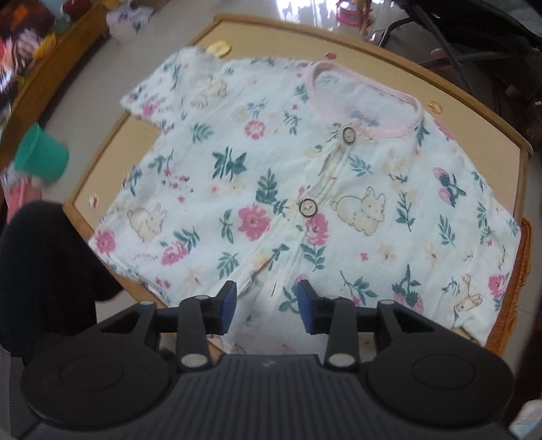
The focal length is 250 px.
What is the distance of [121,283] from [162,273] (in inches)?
2.70

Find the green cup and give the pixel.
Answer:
(41, 156)

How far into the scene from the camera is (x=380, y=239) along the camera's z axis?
0.19m

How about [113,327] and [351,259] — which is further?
[351,259]

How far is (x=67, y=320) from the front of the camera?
223mm

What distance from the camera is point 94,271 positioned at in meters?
0.28

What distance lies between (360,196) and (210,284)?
0.14 m

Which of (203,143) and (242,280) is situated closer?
(242,280)

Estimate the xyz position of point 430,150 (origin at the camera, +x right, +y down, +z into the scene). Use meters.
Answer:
(0.156, -0.073, 0.197)

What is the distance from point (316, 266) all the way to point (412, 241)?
0.09 meters

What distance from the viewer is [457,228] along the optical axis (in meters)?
0.18

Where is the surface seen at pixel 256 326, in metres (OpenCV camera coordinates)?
(-0.009, 0.080, 0.192)

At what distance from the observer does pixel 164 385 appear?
0.04 m

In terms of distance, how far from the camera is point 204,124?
23.6 centimetres

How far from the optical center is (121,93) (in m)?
1.00

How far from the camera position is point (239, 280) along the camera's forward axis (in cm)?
20.1

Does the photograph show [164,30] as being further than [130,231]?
Yes

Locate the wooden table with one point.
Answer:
[474,102]

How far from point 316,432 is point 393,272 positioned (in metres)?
0.17
